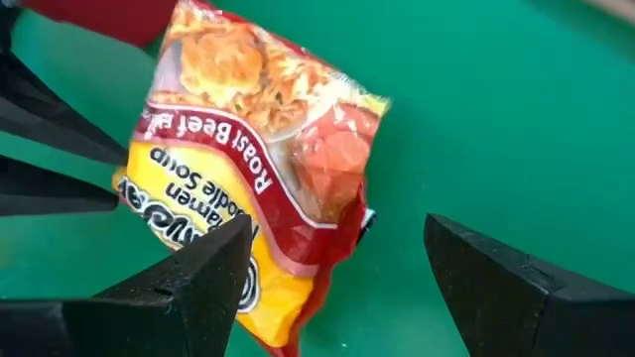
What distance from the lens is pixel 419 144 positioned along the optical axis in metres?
0.136

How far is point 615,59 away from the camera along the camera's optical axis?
0.110 m

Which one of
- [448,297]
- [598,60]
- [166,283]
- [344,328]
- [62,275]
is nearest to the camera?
[166,283]

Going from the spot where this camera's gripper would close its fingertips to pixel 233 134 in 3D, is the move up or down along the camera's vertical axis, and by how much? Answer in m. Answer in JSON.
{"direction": "up", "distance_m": 0.035}

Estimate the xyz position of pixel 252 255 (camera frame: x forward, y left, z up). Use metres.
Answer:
(0.121, 0.024, -0.030)

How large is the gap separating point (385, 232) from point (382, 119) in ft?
0.163

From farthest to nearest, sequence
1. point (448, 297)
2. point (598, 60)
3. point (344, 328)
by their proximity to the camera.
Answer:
point (344, 328) > point (598, 60) > point (448, 297)

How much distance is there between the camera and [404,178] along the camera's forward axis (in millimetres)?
137

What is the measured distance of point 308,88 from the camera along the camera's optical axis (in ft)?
0.393

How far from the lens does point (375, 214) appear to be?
5.51 inches

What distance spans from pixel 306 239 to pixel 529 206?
0.270 feet

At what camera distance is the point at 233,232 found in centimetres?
9.0

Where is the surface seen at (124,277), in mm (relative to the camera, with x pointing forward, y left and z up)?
(206, 123, -65)

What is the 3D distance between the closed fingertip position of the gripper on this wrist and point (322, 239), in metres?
0.012

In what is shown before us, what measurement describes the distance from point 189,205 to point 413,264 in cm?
9.6

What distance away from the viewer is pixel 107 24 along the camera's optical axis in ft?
0.613

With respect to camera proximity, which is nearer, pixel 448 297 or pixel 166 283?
pixel 166 283

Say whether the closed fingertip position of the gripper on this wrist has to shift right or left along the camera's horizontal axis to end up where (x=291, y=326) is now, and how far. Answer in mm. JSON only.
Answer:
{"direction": "left", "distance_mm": 20}

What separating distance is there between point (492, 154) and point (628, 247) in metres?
0.050

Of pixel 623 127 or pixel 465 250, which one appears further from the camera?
pixel 623 127

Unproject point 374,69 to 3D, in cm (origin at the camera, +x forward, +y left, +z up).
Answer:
(14.9, -2.7, 4.9)

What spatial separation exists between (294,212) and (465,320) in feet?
0.208

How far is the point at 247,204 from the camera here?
4.94 inches

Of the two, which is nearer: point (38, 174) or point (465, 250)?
point (465, 250)

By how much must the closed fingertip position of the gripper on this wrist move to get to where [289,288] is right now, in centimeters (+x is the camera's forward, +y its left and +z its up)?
(1.0, 2.0, -2.3)

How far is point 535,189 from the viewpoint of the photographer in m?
0.116

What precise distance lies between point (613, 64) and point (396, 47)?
0.078 metres
